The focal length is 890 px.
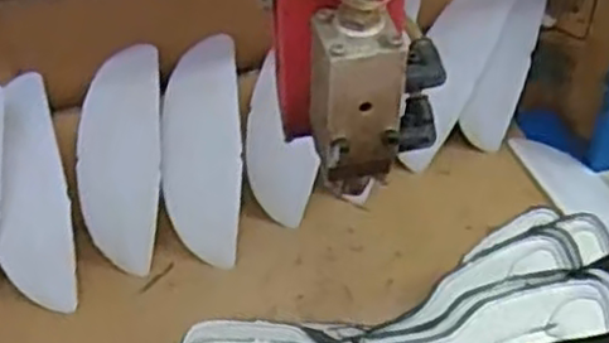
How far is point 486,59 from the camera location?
81.7 centimetres

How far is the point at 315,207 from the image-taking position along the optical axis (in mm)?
827

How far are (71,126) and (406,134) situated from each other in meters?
0.38

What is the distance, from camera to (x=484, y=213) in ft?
2.68

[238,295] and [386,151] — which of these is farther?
[238,295]

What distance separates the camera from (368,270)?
2.515 feet

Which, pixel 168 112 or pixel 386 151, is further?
pixel 168 112

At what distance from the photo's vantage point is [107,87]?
28.39 inches

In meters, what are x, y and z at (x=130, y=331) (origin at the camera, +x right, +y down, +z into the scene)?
(-0.143, 0.131, 0.732)

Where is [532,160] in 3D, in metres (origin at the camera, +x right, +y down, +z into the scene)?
(0.217, -0.010, 0.854)

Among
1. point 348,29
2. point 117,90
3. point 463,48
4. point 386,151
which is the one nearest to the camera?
point 348,29

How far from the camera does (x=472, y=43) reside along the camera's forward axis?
0.81 meters

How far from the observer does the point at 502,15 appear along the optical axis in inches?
31.50

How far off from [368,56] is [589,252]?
30.7cm

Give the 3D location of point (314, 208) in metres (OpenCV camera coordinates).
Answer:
(0.009, 0.034, 0.826)

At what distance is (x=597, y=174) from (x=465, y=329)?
0.38 meters

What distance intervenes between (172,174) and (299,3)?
0.38 meters

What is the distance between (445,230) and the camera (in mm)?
806

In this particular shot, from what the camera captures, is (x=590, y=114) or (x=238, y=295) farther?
(x=590, y=114)

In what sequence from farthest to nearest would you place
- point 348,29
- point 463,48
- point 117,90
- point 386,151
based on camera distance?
point 463,48 > point 117,90 > point 386,151 > point 348,29

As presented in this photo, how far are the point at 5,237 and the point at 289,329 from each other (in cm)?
26.9

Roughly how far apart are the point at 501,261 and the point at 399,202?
0.861 feet

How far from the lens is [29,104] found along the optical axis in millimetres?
698
